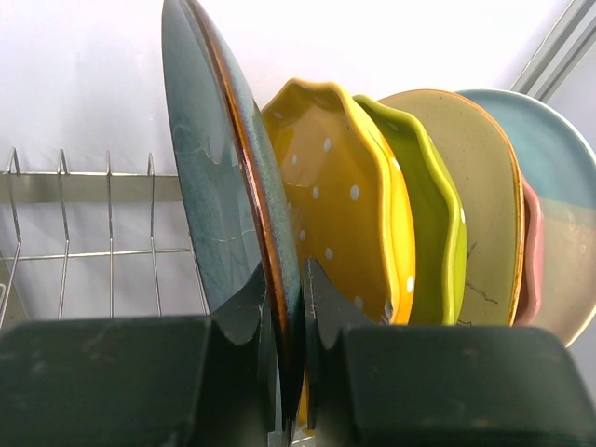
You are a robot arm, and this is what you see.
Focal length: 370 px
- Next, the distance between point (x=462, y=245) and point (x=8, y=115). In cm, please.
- 28.3 centimeters
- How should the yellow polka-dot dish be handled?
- Grip it gently by its wavy rim and lift it clear without knocking the dishes beside it.
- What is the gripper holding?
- A grey-blue plate with a brown rim
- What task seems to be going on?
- A plate is being placed into or taken out of a wire dish rack.
